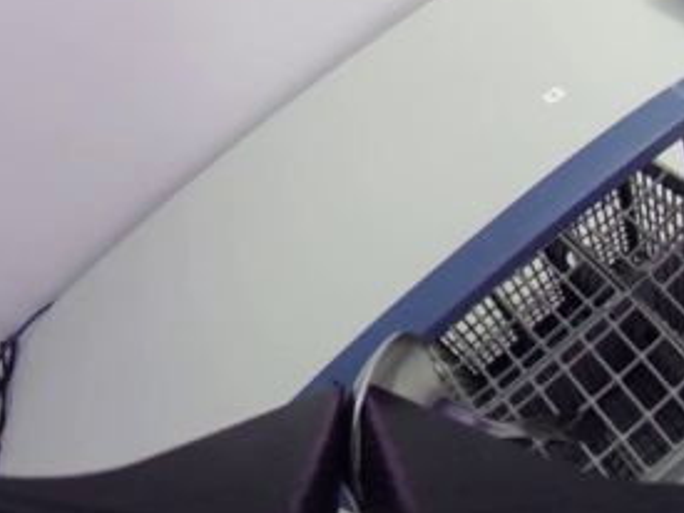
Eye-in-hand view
The camera depth at point (297, 282) is 20.6 inches.
The z-distance from the camera to point (13, 442) is 25.8 inches.
Point (120, 36) sits 22.6 inches from the camera.
Straight-line distance, point (13, 442) to point (677, 41): 36.2 inches.
The distance separating point (120, 36) and point (394, 240) is roughly 15.3 inches.
Comparing point (431, 53) and point (244, 372), the smaller distance from the camera belongs to point (244, 372).
